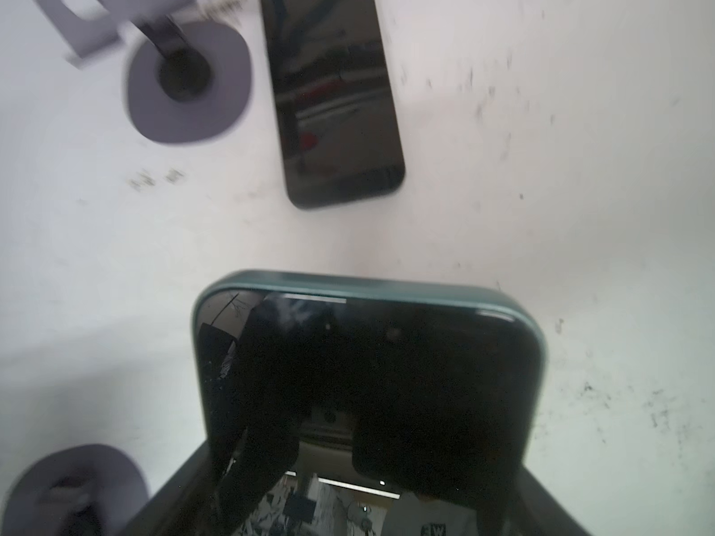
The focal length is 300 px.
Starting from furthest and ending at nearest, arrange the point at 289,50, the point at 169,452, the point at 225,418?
the point at 289,50
the point at 169,452
the point at 225,418

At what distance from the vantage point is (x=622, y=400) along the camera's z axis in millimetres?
167

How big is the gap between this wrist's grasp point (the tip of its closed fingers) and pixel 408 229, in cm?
11.4

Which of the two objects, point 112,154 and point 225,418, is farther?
point 112,154

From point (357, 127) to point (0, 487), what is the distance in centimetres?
27.4

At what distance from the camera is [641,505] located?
6.34 inches

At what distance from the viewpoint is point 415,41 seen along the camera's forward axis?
193 mm

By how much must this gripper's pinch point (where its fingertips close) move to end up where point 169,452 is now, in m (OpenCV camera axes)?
(-0.101, 0.046, 0.070)

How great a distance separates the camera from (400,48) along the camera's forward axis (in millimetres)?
192

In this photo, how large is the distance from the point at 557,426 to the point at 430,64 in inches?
8.37

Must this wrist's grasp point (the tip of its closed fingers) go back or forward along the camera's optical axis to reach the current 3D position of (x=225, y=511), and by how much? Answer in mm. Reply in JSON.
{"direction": "back", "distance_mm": 21}

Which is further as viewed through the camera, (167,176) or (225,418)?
(167,176)

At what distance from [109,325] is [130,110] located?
127 mm

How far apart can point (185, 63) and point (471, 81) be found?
0.180 m

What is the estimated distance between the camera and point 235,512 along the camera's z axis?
0.075 meters

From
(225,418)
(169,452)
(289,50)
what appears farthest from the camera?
(289,50)

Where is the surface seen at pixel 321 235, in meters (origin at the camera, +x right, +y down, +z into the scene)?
(-0.022, -0.018, 0.178)

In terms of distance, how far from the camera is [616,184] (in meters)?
0.181

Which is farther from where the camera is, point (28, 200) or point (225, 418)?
point (28, 200)

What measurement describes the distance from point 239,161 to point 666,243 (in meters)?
0.256

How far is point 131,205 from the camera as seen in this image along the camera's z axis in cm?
18.1

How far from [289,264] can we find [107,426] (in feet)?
0.431

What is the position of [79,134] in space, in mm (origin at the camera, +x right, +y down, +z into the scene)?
(-176, -80, 187)

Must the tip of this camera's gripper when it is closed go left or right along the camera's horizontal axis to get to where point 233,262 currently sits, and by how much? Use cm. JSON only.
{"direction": "left", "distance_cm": 7.1}

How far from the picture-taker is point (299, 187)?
178 mm

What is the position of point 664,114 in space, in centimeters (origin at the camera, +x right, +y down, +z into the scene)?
(18.8, -8.9, 18.7)

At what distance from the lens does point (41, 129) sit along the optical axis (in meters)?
0.187
